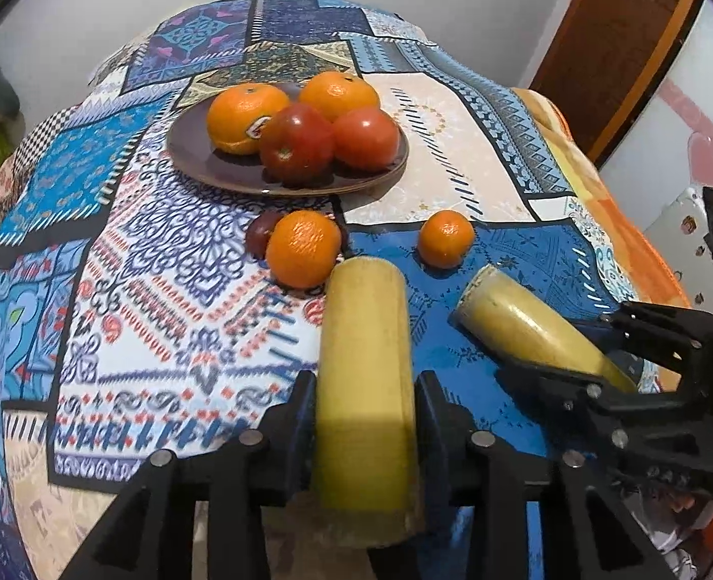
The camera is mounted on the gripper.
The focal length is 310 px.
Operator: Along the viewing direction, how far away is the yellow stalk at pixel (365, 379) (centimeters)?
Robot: Approximately 9.6 cm.
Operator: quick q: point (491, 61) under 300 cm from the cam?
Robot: Yes.
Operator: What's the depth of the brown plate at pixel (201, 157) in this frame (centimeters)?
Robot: Approximately 18.7 cm.
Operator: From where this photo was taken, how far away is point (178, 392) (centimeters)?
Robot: Approximately 10.8 cm.
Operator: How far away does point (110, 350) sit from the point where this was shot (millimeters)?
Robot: Approximately 111 mm.
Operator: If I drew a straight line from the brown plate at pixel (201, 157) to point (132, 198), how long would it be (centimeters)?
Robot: Approximately 6.1 cm.
